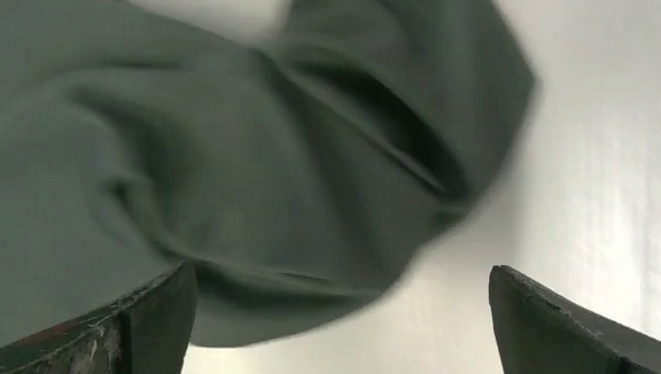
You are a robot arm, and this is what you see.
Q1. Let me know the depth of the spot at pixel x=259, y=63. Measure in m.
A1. Approximately 0.201 m

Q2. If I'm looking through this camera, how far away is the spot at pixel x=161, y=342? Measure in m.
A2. Approximately 0.121 m

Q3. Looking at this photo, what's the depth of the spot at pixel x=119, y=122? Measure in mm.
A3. Approximately 221 mm

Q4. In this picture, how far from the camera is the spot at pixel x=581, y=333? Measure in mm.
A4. Approximately 90 mm

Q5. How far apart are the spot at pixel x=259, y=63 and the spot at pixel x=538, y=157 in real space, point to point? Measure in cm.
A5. Approximately 11.9 cm

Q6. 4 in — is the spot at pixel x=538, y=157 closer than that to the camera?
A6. No

